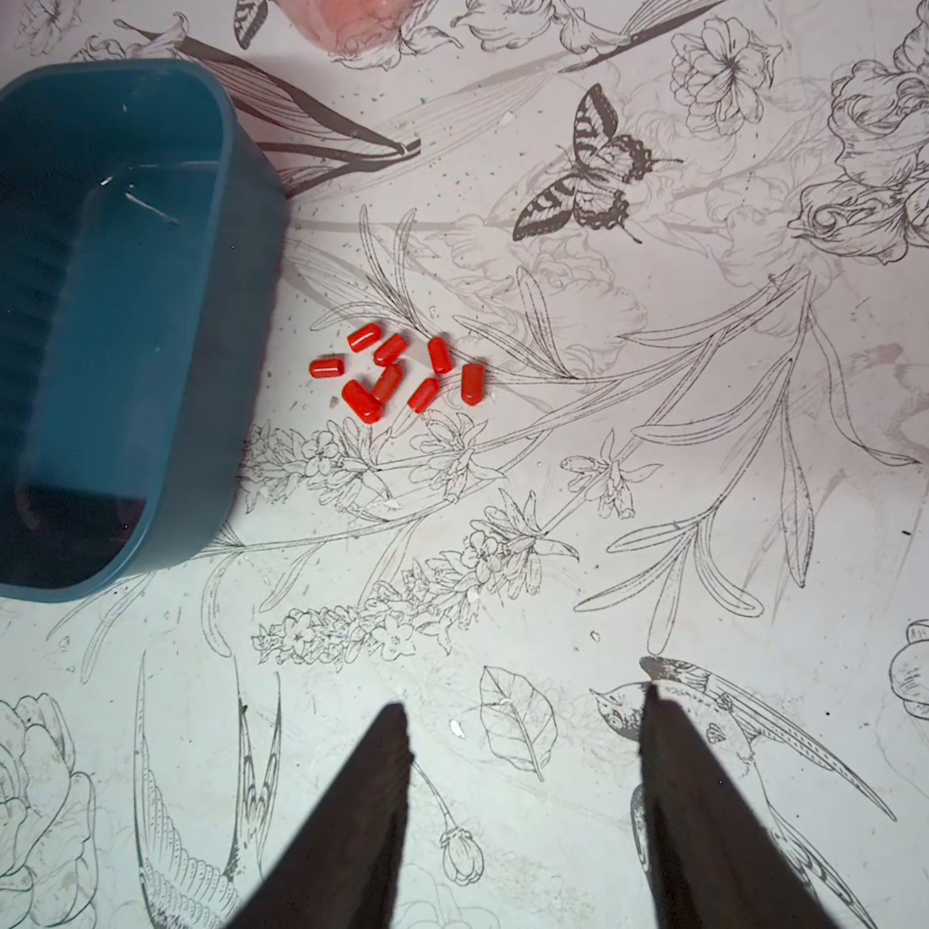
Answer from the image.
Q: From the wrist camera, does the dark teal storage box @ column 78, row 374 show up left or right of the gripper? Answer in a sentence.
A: The side of the gripper that the dark teal storage box @ column 78, row 374 is on is the left.
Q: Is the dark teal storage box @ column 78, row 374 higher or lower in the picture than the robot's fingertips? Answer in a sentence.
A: In the picture, the dark teal storage box @ column 78, row 374 appears higher than the robot's fingertips.
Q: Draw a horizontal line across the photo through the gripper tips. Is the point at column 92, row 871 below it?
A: Yes.
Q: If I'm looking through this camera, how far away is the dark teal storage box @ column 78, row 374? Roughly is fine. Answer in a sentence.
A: The range from the camera to the dark teal storage box @ column 78, row 374 is 13 inches.
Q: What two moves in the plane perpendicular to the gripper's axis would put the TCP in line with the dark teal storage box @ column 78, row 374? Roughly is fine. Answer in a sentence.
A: The in-plane displacement from the gripper axis to the dark teal storage box @ column 78, row 374 amounts to 11 inches left and 2 inches down.
